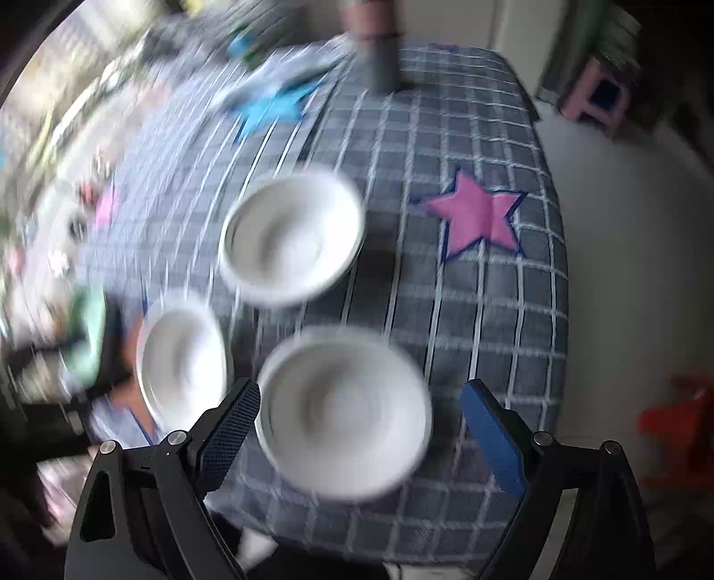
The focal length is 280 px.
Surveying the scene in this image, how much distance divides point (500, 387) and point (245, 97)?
0.521 metres

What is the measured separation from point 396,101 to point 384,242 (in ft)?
0.736

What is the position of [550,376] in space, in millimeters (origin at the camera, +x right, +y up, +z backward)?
(165, -63, -191)

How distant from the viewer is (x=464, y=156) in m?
0.258

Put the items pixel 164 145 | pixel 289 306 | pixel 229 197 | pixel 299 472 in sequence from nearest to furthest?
pixel 299 472 < pixel 289 306 < pixel 229 197 < pixel 164 145

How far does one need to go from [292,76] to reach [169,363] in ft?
1.421

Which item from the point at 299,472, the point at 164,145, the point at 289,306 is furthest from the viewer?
the point at 164,145

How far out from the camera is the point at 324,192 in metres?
0.223

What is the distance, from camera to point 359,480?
18.5 centimetres

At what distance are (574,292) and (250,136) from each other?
1053mm

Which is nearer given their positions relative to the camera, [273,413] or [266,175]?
[273,413]

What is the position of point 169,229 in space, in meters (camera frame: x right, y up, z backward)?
(-0.250, 0.097, -0.290)

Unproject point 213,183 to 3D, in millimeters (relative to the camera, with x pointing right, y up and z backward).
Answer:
(-189, 156, -297)

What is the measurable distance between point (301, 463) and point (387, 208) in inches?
9.47

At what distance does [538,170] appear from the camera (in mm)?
236

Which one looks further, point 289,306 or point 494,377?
point 289,306

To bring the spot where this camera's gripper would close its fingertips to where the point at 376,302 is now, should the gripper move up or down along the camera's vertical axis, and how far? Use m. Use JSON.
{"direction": "up", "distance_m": 0.038}

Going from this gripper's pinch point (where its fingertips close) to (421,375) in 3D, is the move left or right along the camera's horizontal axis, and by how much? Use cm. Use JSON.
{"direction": "right", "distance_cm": 4.9}

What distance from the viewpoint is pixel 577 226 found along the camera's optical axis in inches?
32.30

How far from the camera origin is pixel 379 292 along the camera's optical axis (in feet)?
0.771

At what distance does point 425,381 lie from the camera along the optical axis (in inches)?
8.35

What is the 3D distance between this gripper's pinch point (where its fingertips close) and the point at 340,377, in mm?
79

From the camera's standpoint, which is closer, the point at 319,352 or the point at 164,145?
the point at 319,352

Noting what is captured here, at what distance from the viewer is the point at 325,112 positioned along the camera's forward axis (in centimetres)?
30.2

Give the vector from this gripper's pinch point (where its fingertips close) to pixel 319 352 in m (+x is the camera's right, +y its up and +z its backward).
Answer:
(-0.028, 0.003, -0.057)

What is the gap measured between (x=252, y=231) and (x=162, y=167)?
0.296 metres

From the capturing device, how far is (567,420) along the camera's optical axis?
0.673 m
